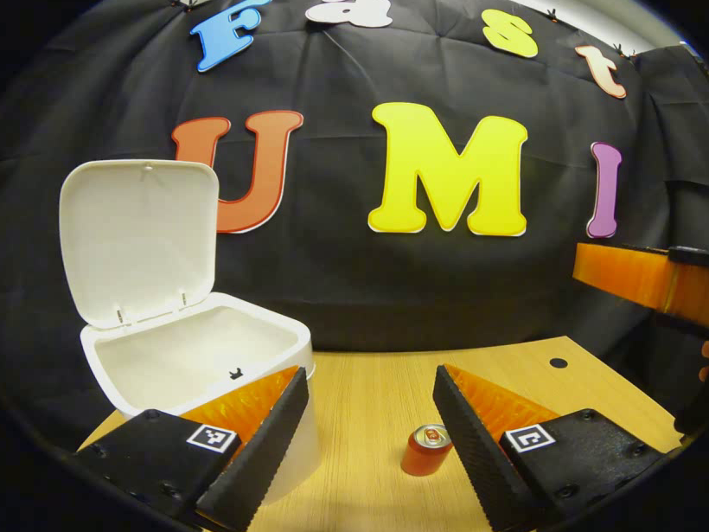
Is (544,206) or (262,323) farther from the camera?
(544,206)

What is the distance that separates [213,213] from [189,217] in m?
0.033

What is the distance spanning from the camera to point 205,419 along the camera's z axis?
8.2 cm

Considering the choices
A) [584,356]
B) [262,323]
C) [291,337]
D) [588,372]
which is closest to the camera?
[291,337]

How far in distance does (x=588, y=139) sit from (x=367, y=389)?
34.03 inches

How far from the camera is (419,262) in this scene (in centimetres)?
52.5

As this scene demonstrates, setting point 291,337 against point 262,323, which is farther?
point 262,323

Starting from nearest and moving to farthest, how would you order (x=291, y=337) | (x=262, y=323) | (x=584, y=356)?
1. (x=291, y=337)
2. (x=262, y=323)
3. (x=584, y=356)

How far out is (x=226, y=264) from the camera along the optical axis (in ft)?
1.709

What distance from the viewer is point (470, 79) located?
445 millimetres

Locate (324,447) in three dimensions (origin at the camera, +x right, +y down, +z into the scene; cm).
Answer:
(-5.3, 31.8, 33.9)

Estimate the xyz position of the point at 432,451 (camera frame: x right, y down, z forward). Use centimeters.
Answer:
(8.6, 25.3, 25.1)

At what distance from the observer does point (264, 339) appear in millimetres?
289

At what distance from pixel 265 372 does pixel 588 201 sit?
0.737 metres

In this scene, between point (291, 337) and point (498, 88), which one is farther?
point (498, 88)

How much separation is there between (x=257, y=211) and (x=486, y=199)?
452 mm

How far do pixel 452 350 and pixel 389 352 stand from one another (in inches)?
6.09

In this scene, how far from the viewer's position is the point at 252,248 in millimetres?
517

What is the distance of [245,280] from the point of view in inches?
20.88

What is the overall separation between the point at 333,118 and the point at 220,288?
1.484 ft

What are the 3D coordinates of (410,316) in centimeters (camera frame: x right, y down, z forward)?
(11.6, 12.1, 56.5)

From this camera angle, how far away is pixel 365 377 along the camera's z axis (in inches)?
20.81

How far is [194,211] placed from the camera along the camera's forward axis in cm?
26.8
